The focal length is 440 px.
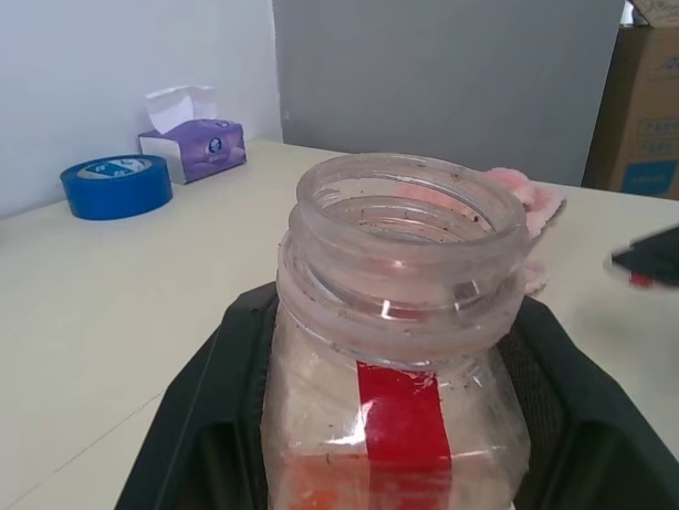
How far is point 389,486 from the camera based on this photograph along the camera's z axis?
62 mm

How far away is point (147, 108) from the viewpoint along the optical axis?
0.602 metres

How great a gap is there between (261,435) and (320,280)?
0.024 metres

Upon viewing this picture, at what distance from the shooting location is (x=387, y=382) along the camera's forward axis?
0.218 ft

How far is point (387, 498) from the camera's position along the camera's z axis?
64 mm

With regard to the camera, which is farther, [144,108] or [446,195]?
[144,108]

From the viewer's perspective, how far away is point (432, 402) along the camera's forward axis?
6.5 centimetres

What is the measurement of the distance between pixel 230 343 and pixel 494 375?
43mm

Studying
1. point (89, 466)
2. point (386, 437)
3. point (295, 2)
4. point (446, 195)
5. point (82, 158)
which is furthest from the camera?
point (295, 2)

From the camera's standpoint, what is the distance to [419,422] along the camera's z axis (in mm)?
63

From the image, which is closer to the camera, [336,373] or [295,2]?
[336,373]

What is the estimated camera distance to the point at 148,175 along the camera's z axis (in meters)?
0.520

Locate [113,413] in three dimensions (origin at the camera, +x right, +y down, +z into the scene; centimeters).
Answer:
(-12.7, 8.9, 24.2)

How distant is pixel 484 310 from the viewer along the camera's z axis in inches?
2.53

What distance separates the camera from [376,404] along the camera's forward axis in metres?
0.064

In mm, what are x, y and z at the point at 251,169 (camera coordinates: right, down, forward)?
(-132, -129, 657)

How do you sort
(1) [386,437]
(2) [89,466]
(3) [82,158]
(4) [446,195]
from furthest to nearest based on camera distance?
(3) [82,158] > (2) [89,466] > (4) [446,195] > (1) [386,437]

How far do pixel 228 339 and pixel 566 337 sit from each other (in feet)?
0.182

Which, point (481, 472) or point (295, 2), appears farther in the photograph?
point (295, 2)

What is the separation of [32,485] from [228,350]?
0.690 ft

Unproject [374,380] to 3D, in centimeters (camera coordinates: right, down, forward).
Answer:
(0.5, 1.9, 6.6)

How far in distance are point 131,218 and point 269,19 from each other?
477mm

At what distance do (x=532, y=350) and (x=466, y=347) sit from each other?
0.012 metres
